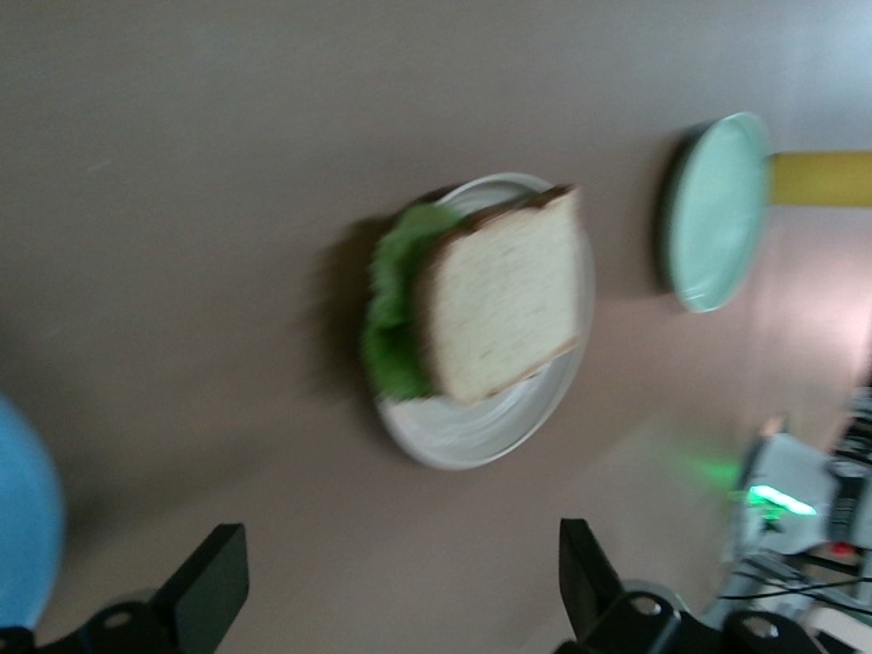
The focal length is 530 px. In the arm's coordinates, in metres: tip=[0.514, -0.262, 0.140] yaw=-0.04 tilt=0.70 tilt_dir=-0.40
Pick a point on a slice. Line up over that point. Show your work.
Slice: pixel (497, 289)
Where the gripper would land: (243, 386)
Gap right in the image ≈ 0.134 m
Gap up in the image ≈ 0.038 m
Image right, in the arm's axes = (cos(yaw), sin(yaw)) = (cos(-0.04), sin(-0.04)) = (0.999, -0.040)
Image up, in the arm's axes = (-sin(yaw), cos(yaw)) = (0.040, 0.999)
Move = gap right × image right + gap up × image up = 0.134 × (0.999, -0.040) + 0.038 × (0.040, 0.999) = (0.135, 0.033) m
Target = tip + move = (0.514, -0.262) + (0.135, 0.033) = (0.649, -0.229) m
Distance to move = √(0.135² + 0.033²) = 0.139 m
Already lined up (within 0.02 m)? 0.139 ≥ 0.02, so no
